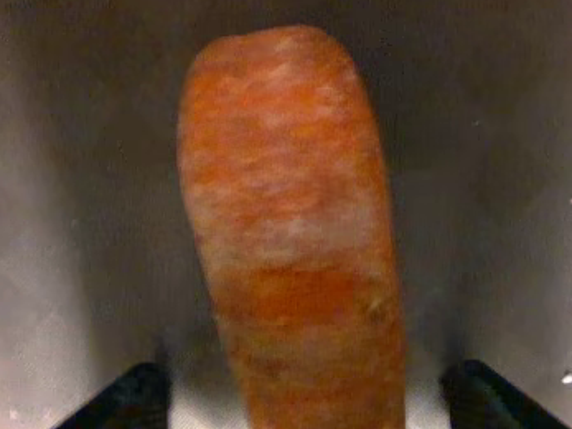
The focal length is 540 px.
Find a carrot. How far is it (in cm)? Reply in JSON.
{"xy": [279, 144], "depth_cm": 6.2}
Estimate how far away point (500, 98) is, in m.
0.088
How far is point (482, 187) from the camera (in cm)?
9.0
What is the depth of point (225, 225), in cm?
6.5
